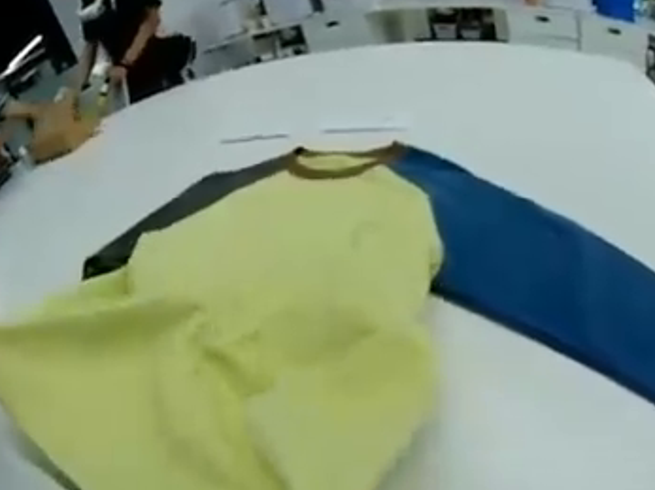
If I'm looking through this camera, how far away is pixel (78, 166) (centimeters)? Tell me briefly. Looks like 89 cm.
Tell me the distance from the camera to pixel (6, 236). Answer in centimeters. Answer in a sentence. I'd say 72 cm.
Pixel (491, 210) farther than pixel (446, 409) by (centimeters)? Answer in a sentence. It's 12 cm deeper.
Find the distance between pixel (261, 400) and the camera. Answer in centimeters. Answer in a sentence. It's about 18 cm away.
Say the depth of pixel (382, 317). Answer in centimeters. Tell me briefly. Close to 21 cm.
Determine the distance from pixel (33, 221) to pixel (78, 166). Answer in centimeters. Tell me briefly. Estimated: 24 cm.
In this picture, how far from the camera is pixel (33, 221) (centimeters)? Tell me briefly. Somewhere near 70 cm.
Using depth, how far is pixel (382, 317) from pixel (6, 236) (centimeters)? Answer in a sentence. They're about 92 cm apart.
